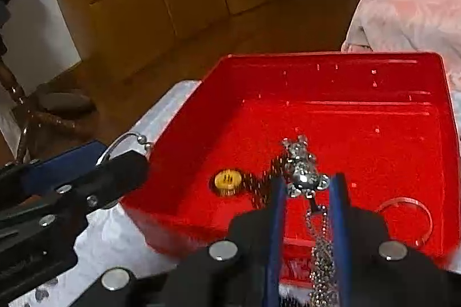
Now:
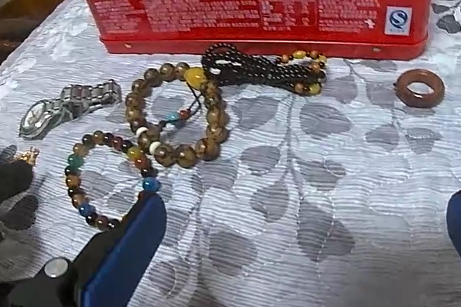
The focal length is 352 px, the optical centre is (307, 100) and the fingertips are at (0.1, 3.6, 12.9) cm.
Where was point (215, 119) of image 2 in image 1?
out of view
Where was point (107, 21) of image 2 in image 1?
[151, 235]
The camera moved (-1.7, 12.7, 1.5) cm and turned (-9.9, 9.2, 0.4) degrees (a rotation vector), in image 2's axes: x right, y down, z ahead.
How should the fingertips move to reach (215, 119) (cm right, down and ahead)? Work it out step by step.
Match in image 1: out of view, so can't triangulate
Depth by eye: about 18.7 cm
Right of the camera = (x - centre x) * depth / focal length = (215 - 307) * 18.7 / 352 = -4.9 cm
Down from the camera = (y - centre y) * depth / focal length = (119 - 100) * 18.7 / 352 = 1.0 cm
Offset = (right, down, depth) - fingertips = (-4.9, 1.0, 18.7) - (0.1, 3.6, 12.9) = (-5.0, -2.6, 5.8) cm
Would closing now pinch that exact spot? no
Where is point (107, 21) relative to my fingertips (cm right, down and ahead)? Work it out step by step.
Match in image 1: (151, 235)
Lens distortion: too large to triangulate
Depth by eye: about 22.5 cm
Right of the camera: about -14.7 cm
Down from the camera: about -5.8 cm
Offset = (right, down, depth) - fingertips = (-14.7, -5.8, 22.5) - (0.1, 3.6, 12.9) = (-14.8, -9.4, 9.6) cm
Would closing now pinch that exact spot? no
